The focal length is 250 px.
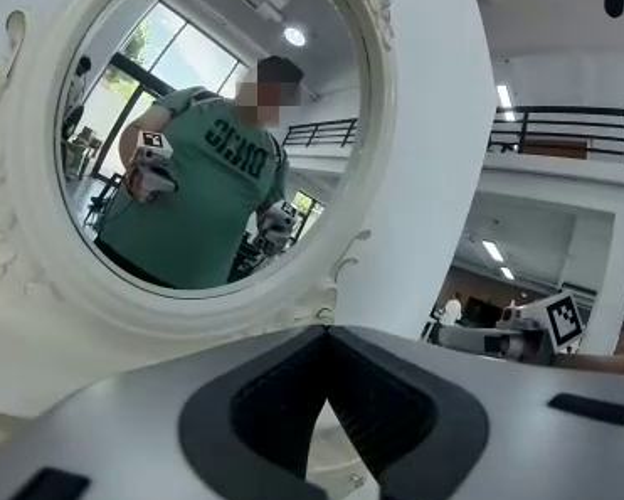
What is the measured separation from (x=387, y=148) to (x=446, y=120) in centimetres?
33.9

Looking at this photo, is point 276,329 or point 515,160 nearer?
point 276,329

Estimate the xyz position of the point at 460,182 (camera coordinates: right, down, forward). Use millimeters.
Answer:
(517, -221, 774)

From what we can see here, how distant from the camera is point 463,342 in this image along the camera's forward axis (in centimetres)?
27.3

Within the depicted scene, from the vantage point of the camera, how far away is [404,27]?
39.2 cm

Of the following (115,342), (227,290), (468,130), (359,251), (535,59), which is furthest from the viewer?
(535,59)

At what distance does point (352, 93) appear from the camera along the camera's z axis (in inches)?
16.17

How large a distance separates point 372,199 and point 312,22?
0.346 m

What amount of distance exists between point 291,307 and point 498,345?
31.3 centimetres

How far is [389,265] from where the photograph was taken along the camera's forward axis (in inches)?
24.35

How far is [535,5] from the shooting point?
5.978 feet

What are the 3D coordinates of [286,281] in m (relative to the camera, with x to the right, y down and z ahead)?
(-0.041, 0.052, 0.416)

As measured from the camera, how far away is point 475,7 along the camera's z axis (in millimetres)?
575

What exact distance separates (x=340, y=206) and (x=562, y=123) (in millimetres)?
3738

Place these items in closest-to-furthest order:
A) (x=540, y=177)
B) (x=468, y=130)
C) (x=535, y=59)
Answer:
(x=468, y=130) < (x=540, y=177) < (x=535, y=59)

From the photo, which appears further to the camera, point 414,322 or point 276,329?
point 414,322

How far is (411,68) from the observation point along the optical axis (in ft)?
1.458

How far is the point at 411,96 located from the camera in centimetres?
47.2

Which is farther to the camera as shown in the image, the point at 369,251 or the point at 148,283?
the point at 369,251

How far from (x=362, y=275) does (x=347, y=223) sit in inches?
6.47

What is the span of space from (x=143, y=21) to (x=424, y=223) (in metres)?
0.742

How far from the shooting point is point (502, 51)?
109.23 inches

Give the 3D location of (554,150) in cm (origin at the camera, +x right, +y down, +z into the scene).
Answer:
(291.4, -106.6, 211.1)
